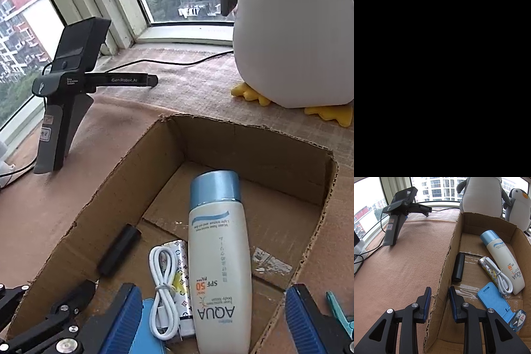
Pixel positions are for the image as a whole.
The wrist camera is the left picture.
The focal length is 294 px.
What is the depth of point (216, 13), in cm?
42.6
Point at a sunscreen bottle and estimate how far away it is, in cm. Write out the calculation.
Position in the image: (221, 273)
Opposite edges: (187, 266), (251, 262)
Span in the image = sqrt((251 - 187)**2 + (266 - 262)**2) = 64 px
Physical span ~ 4.7 cm
Distance from the camera = focal length * physical span / span in the image = 294 * 4.7 / 64 = 21.6 cm
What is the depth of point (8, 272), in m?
0.298
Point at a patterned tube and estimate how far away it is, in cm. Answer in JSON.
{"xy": [180, 264], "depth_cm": 23.5}
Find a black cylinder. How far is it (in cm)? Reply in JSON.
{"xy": [119, 249], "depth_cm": 25.5}
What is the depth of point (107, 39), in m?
0.501
